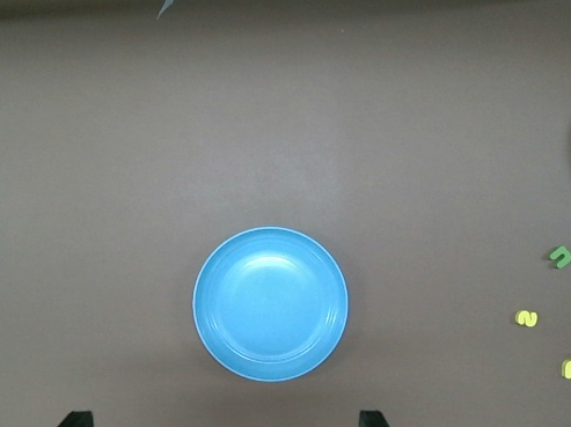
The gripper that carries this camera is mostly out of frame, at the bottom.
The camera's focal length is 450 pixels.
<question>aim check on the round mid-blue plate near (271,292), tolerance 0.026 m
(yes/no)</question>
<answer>no</answer>
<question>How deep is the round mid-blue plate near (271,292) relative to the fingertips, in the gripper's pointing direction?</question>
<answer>0.424 m</answer>
